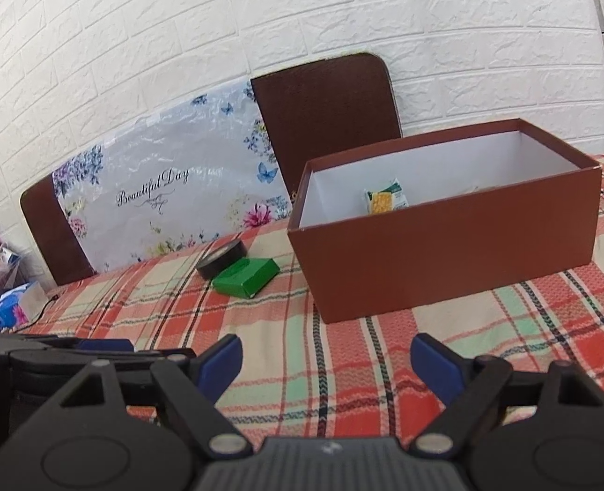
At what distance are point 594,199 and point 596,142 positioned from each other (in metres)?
0.443

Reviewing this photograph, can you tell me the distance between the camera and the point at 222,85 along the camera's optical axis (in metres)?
0.499

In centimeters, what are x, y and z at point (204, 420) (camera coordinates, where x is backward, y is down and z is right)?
(-6.3, 3.5, -2.1)

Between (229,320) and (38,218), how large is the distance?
1.951 feet

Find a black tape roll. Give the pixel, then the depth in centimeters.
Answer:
[221, 258], 42.9 centimeters

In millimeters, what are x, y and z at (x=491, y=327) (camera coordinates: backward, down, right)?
(-232, 62, 144)

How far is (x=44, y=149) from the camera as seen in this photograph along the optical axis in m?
0.561

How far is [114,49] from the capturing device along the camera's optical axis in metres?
0.476

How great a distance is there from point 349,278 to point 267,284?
0.142m

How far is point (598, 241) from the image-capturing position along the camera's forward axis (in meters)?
0.265

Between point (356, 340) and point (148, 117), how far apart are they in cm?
49.0

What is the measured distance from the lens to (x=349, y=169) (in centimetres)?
39.9

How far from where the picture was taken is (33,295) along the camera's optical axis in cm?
56.3

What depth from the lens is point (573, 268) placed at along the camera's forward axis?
9.83 inches

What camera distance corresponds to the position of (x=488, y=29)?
42.2 cm

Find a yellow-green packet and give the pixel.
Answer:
[386,202]

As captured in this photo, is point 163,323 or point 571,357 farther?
point 163,323

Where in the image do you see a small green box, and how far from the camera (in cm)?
(246, 276), 38.5 cm

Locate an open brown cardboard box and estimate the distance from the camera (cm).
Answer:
[453, 255], 25.5 cm

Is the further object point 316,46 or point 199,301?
point 316,46

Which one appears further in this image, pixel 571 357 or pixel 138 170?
pixel 138 170
